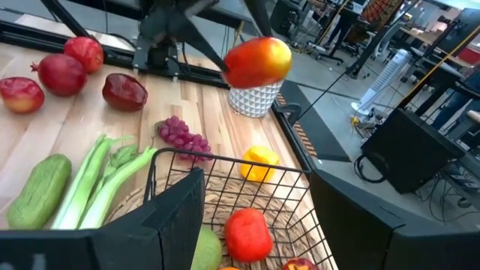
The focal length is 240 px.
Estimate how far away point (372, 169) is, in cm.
235.1
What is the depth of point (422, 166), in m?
2.06
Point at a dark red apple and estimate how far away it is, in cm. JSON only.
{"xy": [125, 94], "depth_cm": 49.4}
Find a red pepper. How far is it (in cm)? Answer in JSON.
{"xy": [249, 242], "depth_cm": 33.5}
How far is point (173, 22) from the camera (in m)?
0.27
